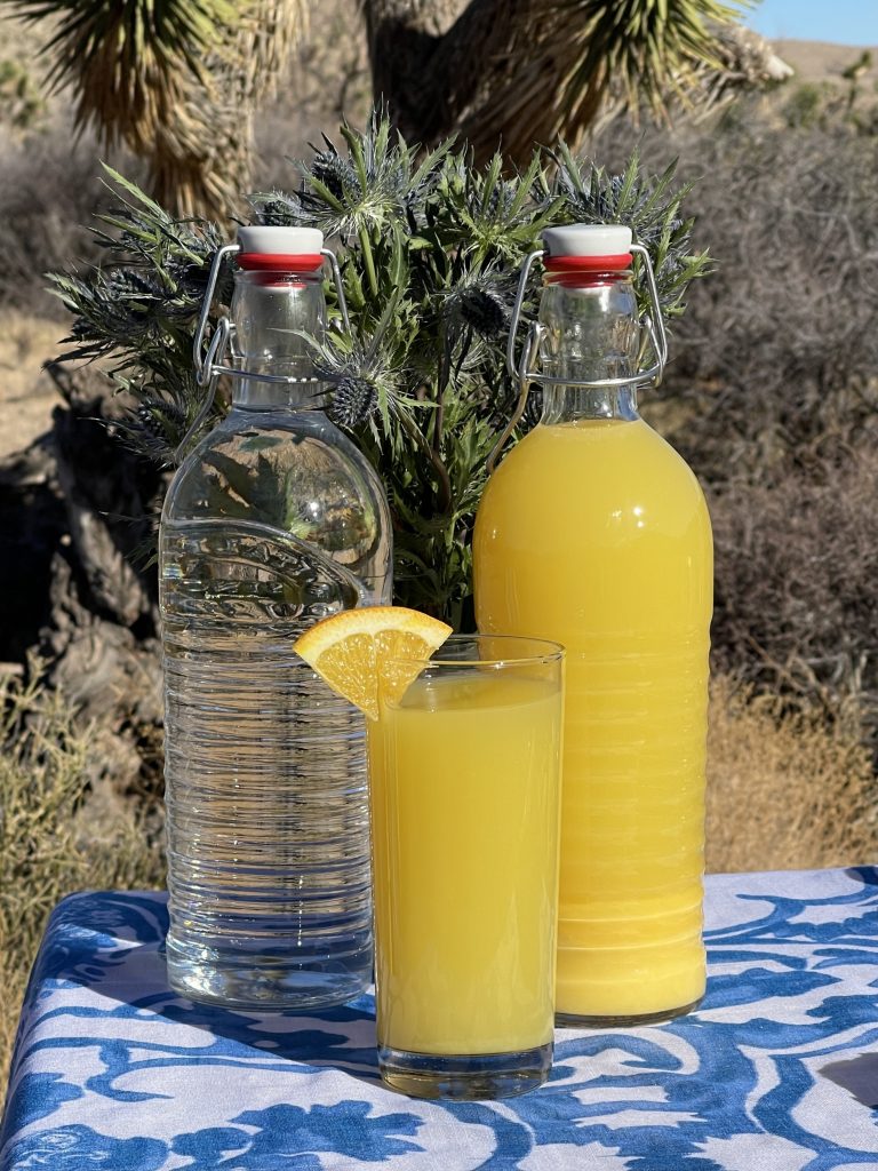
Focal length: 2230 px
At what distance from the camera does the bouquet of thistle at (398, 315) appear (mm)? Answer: 901 mm
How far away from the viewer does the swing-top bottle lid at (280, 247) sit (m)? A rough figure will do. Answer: 0.84 m
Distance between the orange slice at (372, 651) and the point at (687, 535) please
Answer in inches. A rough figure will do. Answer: 5 in
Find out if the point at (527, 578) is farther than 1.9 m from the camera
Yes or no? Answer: No
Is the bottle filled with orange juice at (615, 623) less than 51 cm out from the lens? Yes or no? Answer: No
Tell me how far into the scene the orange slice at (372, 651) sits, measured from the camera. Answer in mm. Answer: 792 mm
